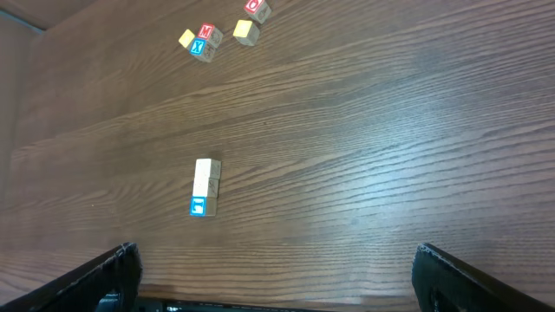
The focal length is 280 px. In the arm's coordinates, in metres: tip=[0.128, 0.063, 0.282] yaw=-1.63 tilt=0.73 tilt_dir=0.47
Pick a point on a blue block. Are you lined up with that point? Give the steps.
Blue block: pixel (197, 199)
Spot straight below the gripper: (371, 221)
Error right in the image ≈ -0.262 m
Error up in the image ≈ 0.030 m
Image right, in the arm's axes = (cos(yaw), sin(yaw)) = (cos(-1.63), sin(-1.63)) = (-0.059, -0.998)
Image up, in the arm's axes = (-sin(yaw), cos(yaw)) = (0.998, -0.059)
Move = error right · image right + error up · image up = -0.262 · (-0.059, -0.998) + 0.030 · (0.998, -0.059) = (0.045, 0.260) m
Target = tip + move = (0.128, 0.063) + (0.045, 0.260) = (0.173, 0.323) m
Distance to move = √(0.045² + 0.260²) = 0.264 m
Lined up (within 0.02 m)? 0.264 ≥ 0.02, so no
